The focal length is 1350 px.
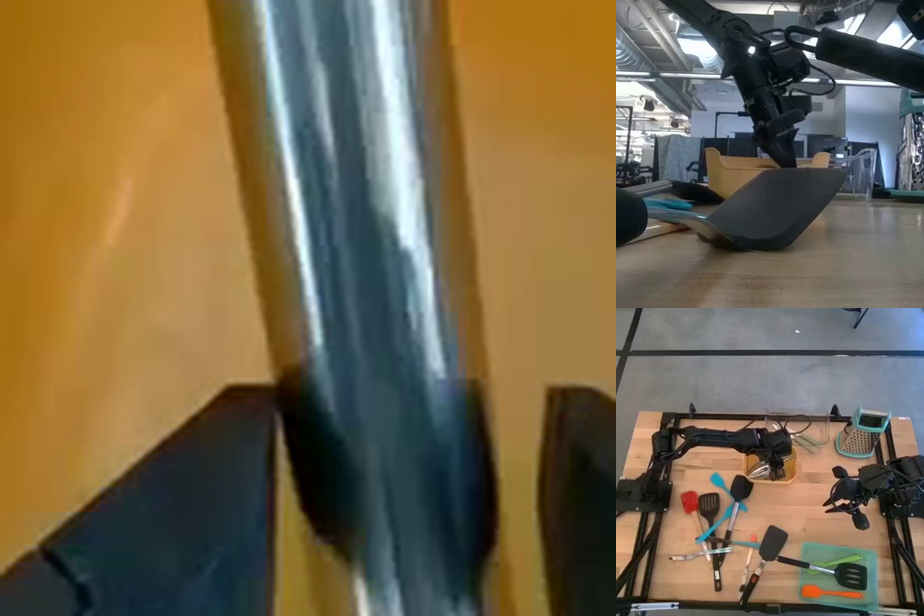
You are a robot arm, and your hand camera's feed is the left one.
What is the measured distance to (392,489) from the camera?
10.1cm

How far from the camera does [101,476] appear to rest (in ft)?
0.533

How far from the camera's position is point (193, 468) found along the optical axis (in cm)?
8.8

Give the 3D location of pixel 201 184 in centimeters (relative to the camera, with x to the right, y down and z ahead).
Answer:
(-1.3, -1.5, 16.4)

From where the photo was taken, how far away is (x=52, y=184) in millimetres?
161

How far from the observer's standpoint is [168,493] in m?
0.084

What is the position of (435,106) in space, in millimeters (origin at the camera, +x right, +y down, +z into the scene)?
(9, -15, 99)

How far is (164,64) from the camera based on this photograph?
0.164 metres

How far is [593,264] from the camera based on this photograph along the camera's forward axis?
0.533 feet

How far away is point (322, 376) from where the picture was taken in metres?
0.100

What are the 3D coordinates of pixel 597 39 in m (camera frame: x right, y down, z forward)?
(0.034, -0.032, 0.160)

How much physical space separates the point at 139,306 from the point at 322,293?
0.067 metres

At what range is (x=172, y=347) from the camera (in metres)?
0.162
